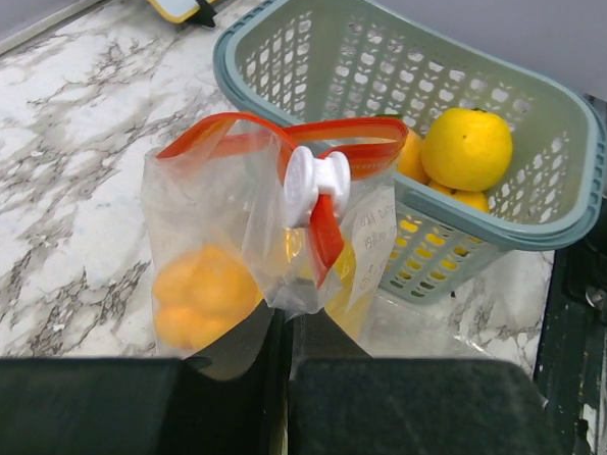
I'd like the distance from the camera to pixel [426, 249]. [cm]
31 centimetres

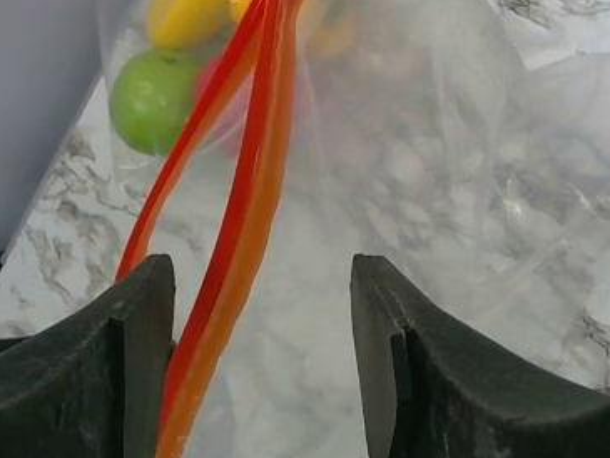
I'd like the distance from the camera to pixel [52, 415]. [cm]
7 centimetres

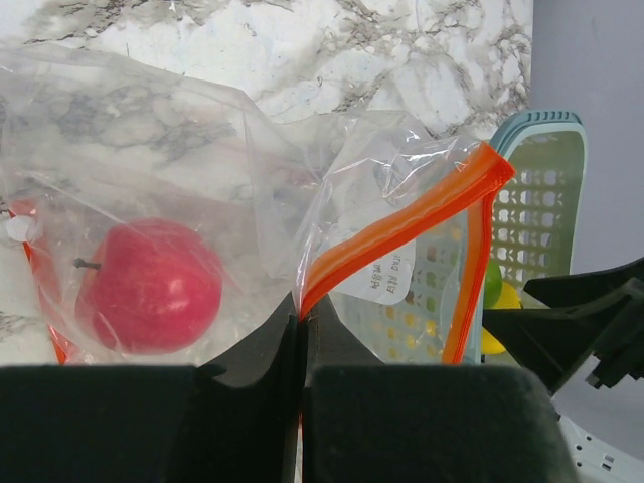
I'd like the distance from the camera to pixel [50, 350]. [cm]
26 centimetres

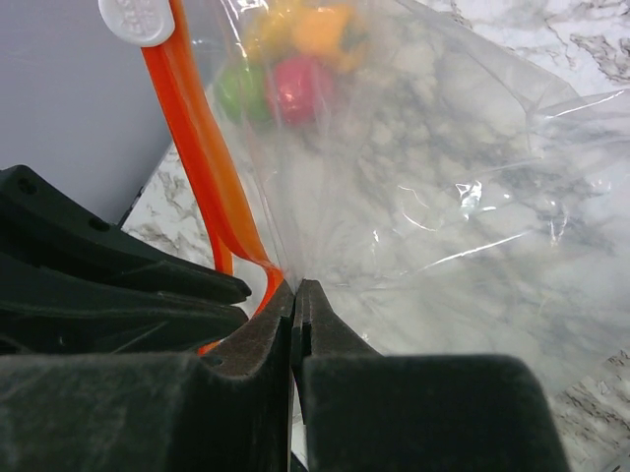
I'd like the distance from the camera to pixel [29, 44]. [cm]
44 centimetres

